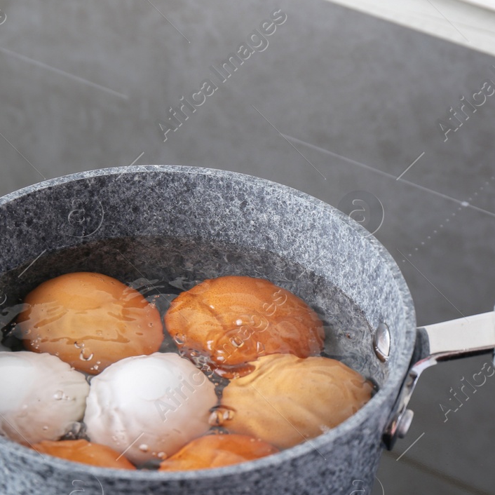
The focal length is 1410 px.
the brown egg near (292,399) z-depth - 19.1 in
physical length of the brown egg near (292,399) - 2.1 in
